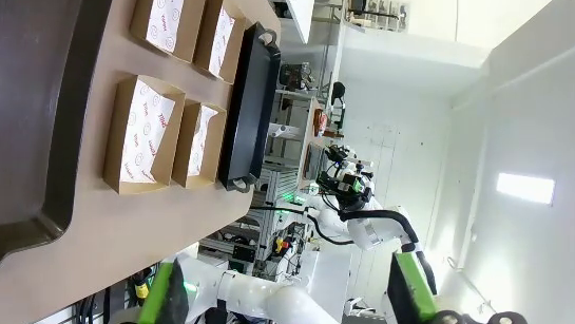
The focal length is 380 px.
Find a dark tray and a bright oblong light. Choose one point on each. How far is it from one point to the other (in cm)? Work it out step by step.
Dark tray: at (234, 154), depth ≈ 90.2 cm
Bright oblong light: at (534, 189), depth ≈ 255.4 cm
Offset in the image plane ≈ 214.5 cm
Depth offset = 255.4 − 90.2 = 165.2 cm
Straight-line distance = √(offset in the image plane² + depth offset²) = √(214.5² + 165.2²) = 270.7 cm
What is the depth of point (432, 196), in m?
4.63
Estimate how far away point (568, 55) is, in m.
2.33
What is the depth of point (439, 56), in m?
4.32
